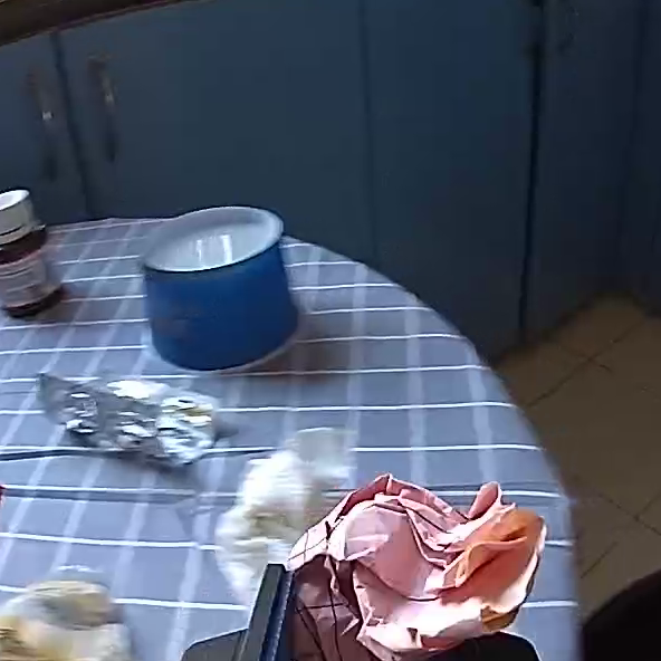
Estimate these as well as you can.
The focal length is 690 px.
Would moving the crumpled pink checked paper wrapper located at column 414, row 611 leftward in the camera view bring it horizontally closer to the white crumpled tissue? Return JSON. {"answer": "yes"}
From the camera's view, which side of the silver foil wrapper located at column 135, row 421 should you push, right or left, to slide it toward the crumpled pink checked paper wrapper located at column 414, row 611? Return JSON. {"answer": "left"}
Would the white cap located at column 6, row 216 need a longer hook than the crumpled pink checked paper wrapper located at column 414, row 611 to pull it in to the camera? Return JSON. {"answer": "yes"}
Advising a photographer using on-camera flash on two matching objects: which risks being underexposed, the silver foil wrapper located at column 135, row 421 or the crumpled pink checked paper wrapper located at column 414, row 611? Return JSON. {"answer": "the silver foil wrapper"}
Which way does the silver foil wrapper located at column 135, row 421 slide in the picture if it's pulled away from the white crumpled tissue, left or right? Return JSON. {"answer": "left"}
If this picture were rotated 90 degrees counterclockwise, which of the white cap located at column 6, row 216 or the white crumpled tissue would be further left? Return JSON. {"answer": "the white cap"}
